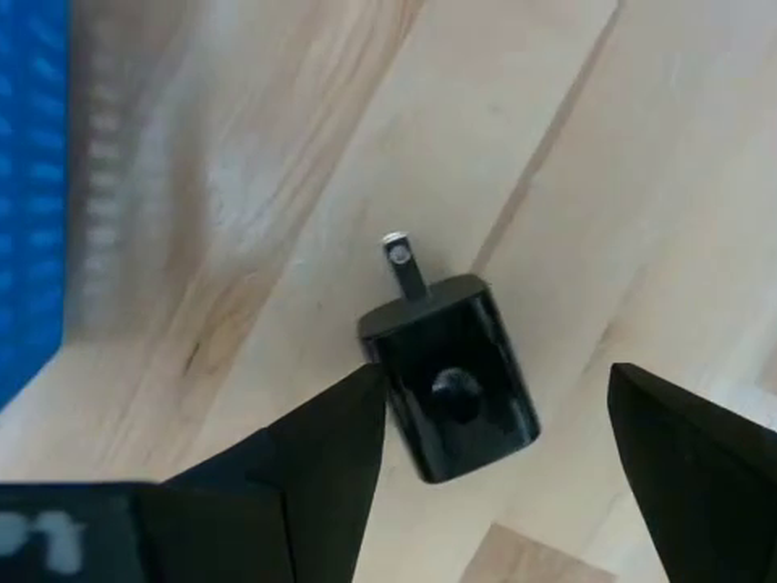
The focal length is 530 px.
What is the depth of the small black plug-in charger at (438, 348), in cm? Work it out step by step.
Actual size ≈ 6.2 cm
Edge pixels: (392, 235), (486, 463)
Size in pixels = sqrt((486 - 392)^2 + (463 - 235)^2) = 247 px
Distance from the camera = focal length * actual size / size in pixels = 530 * 6.2 / 247 = 13.3 cm
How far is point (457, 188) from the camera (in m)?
0.139
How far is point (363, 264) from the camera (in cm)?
13.9
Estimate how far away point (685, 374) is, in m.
0.158
